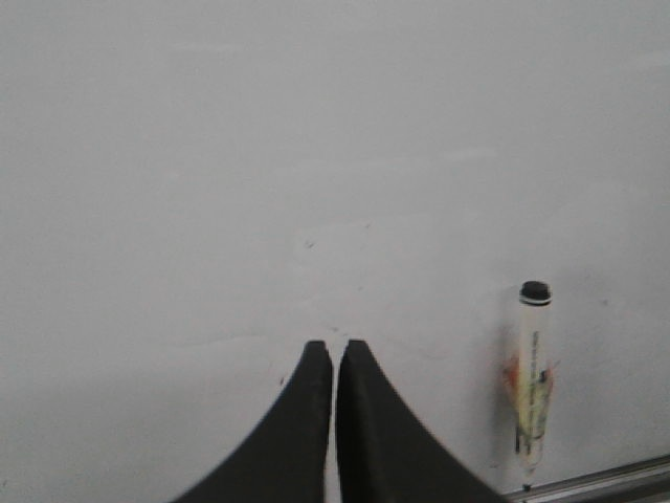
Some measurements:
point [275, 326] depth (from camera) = 26.9 cm
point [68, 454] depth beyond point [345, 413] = 17.6 cm
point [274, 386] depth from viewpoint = 28.0 cm
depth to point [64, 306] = 24.4 cm
